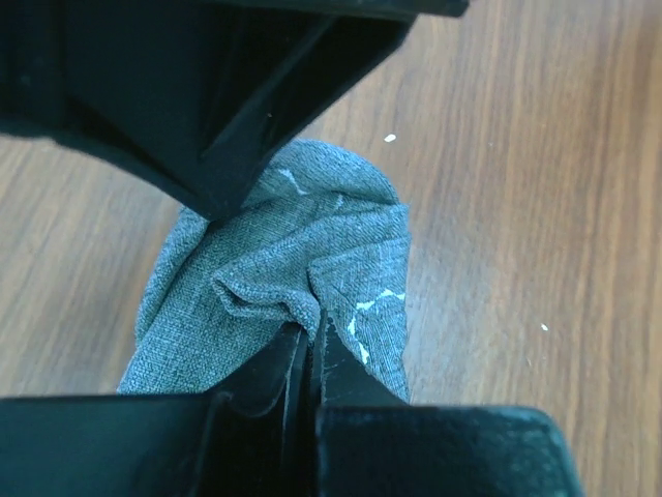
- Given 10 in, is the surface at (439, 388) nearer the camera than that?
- yes
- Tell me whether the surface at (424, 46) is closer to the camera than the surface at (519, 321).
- no
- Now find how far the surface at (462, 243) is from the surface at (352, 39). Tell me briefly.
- Somewhere around 4.8 in.
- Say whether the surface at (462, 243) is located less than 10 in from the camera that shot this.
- yes
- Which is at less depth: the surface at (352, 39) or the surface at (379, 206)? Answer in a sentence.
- The surface at (352, 39) is closest.
